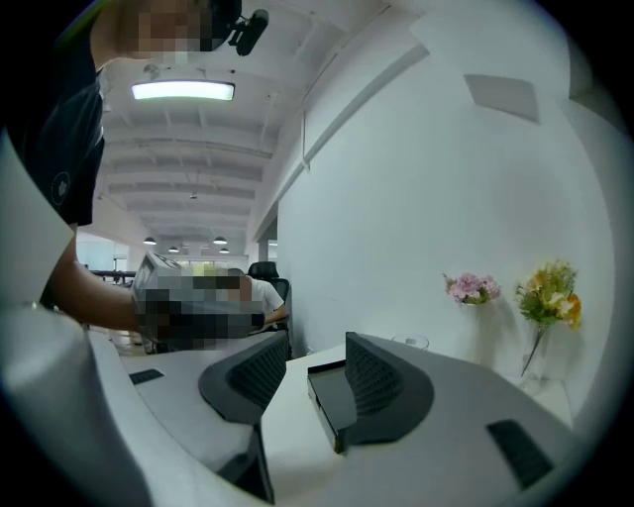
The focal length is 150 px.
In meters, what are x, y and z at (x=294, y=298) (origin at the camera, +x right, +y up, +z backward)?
(-0.229, -0.426, -1.459)

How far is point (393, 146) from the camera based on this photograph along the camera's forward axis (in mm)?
552

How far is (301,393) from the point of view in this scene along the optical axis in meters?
0.328

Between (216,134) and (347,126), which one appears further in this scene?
(216,134)

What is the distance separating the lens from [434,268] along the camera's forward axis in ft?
1.413

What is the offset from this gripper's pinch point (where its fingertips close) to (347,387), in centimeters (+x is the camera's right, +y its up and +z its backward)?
(7.6, -25.4, -17.3)

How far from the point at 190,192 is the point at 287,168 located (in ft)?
11.913

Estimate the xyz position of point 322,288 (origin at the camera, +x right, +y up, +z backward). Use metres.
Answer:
(0.034, -0.230, -1.036)

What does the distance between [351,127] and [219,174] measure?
3.499 meters

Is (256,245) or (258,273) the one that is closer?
(258,273)

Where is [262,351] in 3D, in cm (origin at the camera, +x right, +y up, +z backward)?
(-3.2, -5.5, -7.5)

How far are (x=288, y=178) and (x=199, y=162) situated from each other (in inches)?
115.06

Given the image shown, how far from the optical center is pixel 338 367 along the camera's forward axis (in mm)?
362

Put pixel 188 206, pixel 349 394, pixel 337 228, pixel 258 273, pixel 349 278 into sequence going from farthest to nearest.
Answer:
pixel 188 206 → pixel 258 273 → pixel 337 228 → pixel 349 278 → pixel 349 394

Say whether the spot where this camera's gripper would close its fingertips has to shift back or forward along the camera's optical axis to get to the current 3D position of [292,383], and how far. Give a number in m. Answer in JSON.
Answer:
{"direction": "forward", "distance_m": 0.264}

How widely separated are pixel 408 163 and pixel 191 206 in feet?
18.408

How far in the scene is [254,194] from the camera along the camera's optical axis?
4114 millimetres

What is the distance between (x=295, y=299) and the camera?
1444 mm

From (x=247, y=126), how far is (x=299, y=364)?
3171mm

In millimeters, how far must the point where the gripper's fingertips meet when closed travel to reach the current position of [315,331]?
1120

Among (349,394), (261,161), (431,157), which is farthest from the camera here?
(261,161)

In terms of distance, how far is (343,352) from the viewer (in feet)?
1.808

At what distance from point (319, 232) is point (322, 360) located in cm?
82.7

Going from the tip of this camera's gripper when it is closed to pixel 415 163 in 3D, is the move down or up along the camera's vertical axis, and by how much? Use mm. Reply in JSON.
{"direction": "up", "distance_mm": 418}

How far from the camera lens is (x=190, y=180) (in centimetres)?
297.3

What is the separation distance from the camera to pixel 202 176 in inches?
113.73
